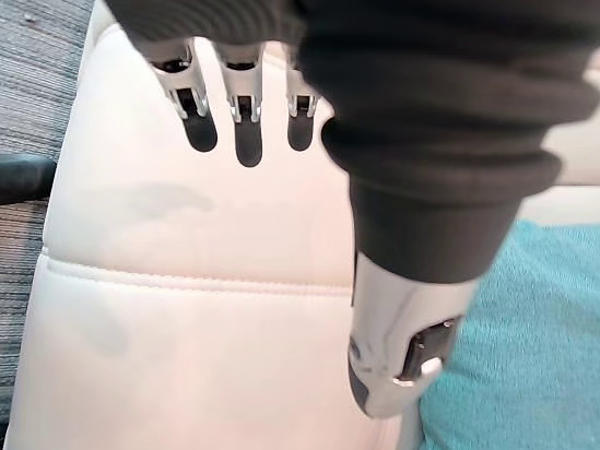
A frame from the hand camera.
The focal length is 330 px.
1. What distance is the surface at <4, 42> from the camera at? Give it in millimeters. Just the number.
484
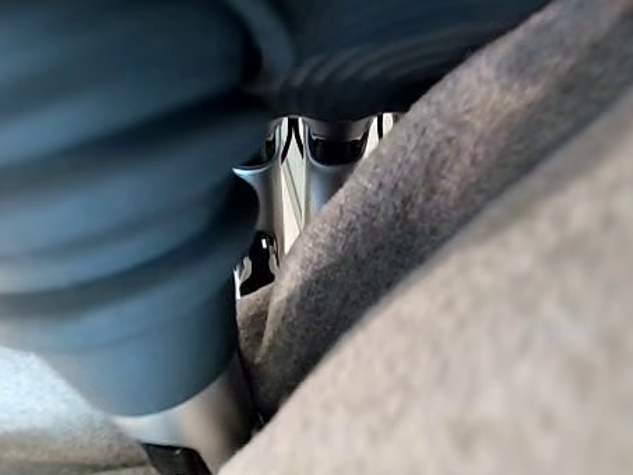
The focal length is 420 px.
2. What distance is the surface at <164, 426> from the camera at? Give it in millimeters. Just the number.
67
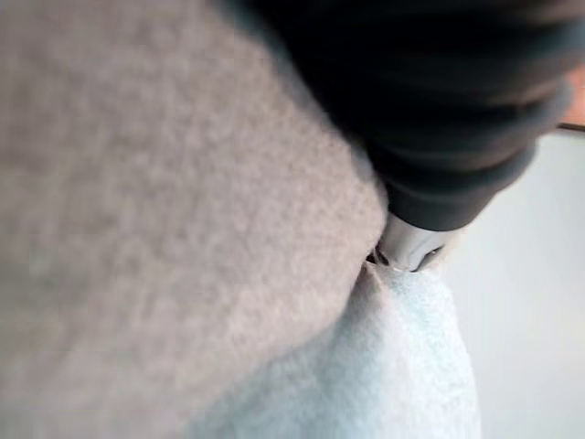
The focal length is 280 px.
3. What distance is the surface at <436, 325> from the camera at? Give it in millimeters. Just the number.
97
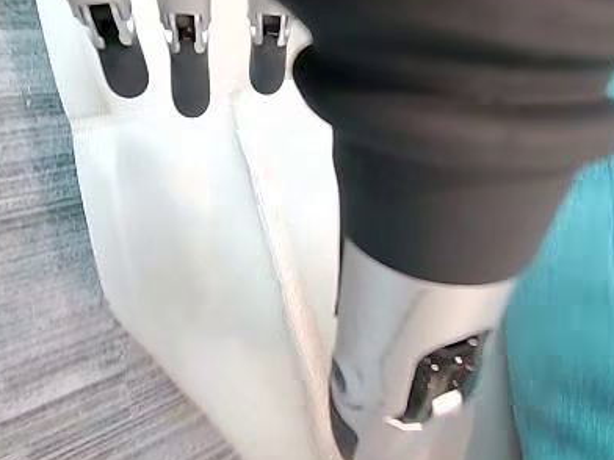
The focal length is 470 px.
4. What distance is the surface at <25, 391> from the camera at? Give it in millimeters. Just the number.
548
